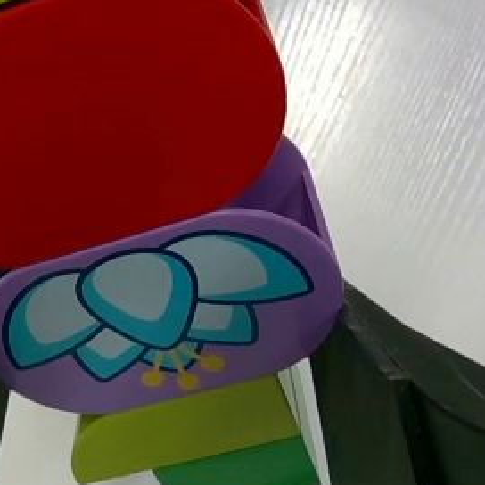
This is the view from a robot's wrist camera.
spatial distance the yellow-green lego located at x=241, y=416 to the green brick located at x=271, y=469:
1.5 centimeters.
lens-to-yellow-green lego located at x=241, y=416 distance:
12.8 centimeters.
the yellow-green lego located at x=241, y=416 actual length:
4.1 centimeters.
